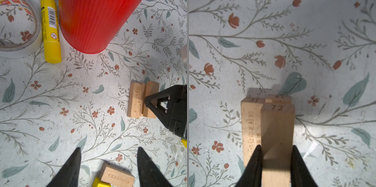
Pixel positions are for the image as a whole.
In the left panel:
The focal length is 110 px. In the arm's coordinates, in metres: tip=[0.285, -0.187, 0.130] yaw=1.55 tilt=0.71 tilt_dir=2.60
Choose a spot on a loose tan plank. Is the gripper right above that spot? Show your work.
Loose tan plank: at (116, 177)
Going straight down, the gripper lands at: (83, 130)
Gap right in the picture ≈ 0.066 m
Gap up in the picture ≈ -0.089 m
Picture right, in the arm's axes = (cos(yaw), sin(yaw)) = (cos(1.55), sin(1.55)) = (0.021, 1.000)
Picture up, in the arm's axes = (-sin(yaw), cos(yaw)) = (-1.000, 0.021)
Move = gap right × picture right + gap up × picture up = 0.066 × (0.021, 1.000) + (-0.089) × (-1.000, 0.021) = (0.090, 0.064) m
Target = tip + move = (0.285, -0.187) + (0.090, 0.064) = (0.375, -0.123) m
Length of the move = √(0.090² + 0.064²) = 0.110 m
Lined up (within 0.02 m)? 0.110 ≥ 0.02, so no
